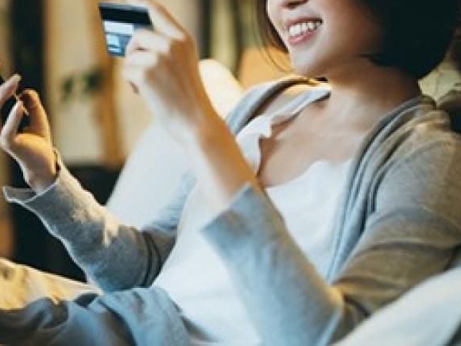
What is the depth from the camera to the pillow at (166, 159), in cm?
165.7
